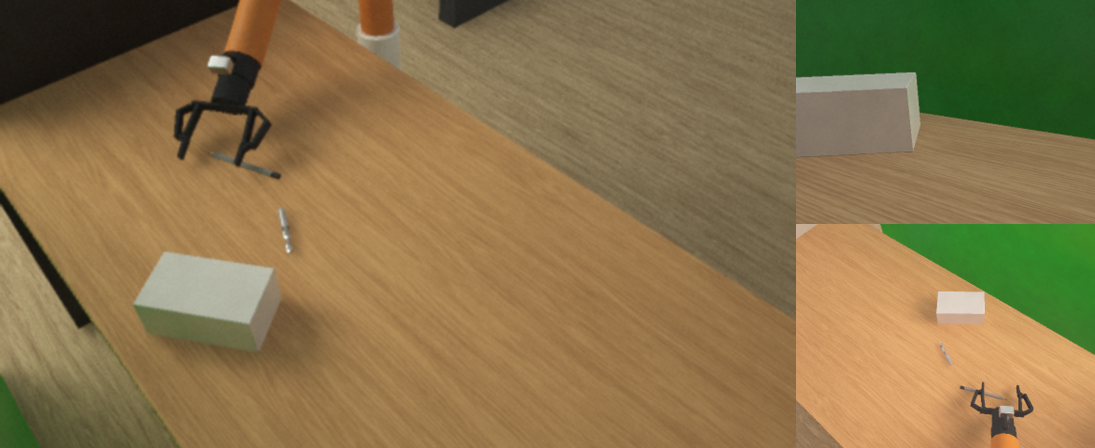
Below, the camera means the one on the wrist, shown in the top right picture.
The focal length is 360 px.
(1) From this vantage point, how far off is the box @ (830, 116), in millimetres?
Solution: Depth: 357 millimetres.
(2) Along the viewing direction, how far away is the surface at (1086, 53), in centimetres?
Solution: It's about 56.0 centimetres away.
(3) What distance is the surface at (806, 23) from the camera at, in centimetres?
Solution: Looks like 98.6 centimetres.
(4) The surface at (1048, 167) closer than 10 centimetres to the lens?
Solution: No
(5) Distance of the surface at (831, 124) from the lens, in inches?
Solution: Roughly 14.1 inches from the viewpoint.
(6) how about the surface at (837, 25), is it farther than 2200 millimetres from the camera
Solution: No
